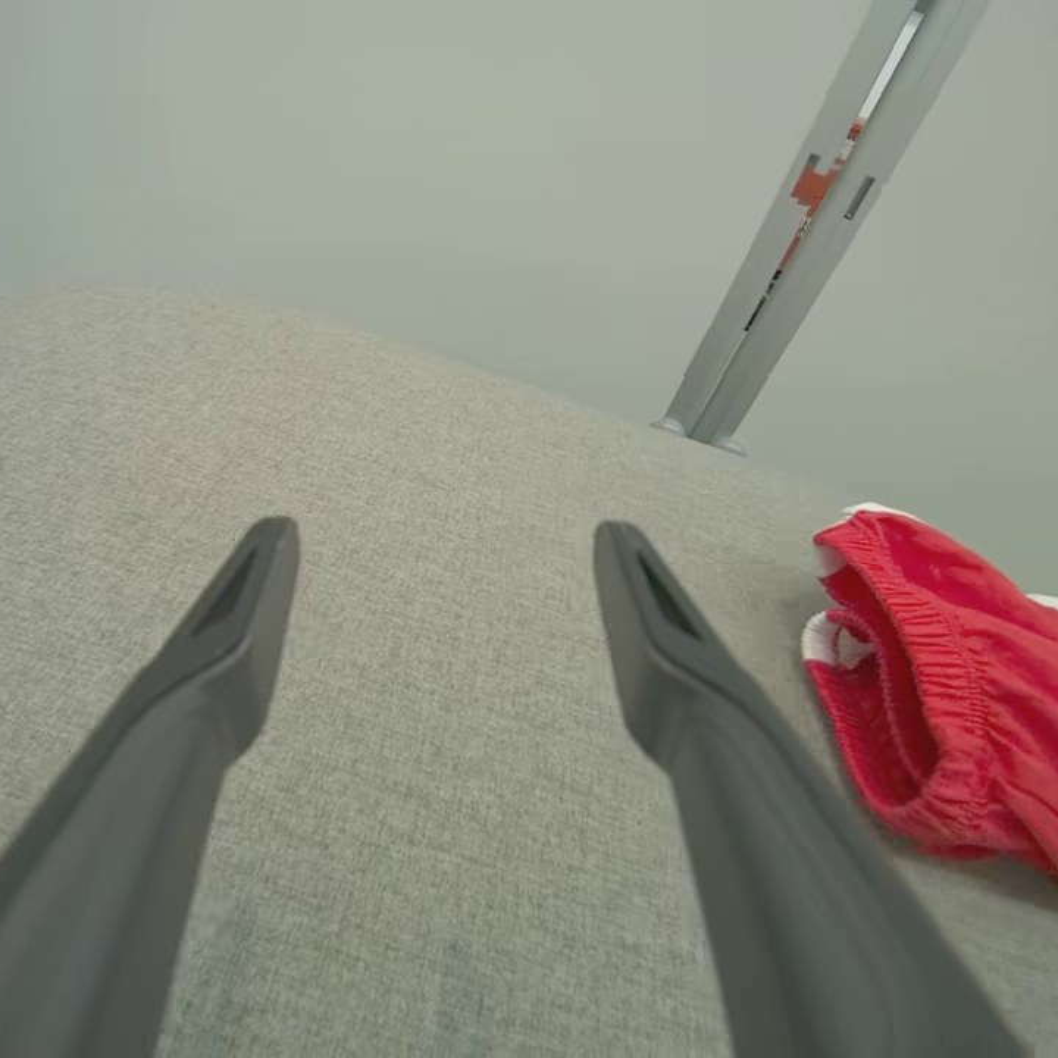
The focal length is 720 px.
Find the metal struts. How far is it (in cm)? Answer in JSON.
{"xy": [813, 219], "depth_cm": 60.7}
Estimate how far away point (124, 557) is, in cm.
22.6
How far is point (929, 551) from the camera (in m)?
0.255
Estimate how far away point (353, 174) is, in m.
0.649
